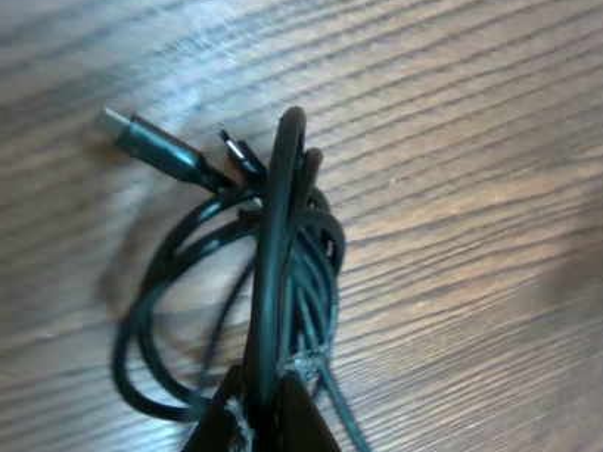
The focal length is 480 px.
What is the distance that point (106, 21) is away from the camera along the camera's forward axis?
5.52 inches

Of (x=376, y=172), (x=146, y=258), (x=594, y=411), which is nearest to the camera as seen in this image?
(x=146, y=258)

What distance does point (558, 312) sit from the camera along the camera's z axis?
0.797 feet

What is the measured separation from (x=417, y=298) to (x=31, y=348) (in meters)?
0.149

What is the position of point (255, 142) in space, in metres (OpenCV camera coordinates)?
(-0.016, -0.029, 0.166)

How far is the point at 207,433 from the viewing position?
6.6 cm

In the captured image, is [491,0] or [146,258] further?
[491,0]

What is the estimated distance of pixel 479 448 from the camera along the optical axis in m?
0.242

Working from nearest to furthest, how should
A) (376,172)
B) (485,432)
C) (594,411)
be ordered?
1. (376,172)
2. (485,432)
3. (594,411)

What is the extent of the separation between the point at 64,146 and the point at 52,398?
8.5 cm

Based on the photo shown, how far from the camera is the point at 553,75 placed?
210 mm

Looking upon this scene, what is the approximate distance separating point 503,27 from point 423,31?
0.124 ft

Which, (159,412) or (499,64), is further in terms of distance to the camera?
(499,64)

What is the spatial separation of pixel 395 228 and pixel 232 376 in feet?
0.401

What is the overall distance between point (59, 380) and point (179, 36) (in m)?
0.121

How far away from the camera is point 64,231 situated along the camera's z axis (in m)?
0.147

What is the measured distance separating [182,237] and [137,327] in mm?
34

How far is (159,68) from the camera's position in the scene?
14.9 centimetres

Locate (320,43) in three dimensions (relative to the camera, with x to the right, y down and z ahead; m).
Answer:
(0.007, -0.064, 0.168)

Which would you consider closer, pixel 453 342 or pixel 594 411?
pixel 453 342

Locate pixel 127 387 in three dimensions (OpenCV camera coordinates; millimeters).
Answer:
(-61, 57, 165)

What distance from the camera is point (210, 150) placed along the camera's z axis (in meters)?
0.160

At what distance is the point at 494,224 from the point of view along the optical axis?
0.215 metres
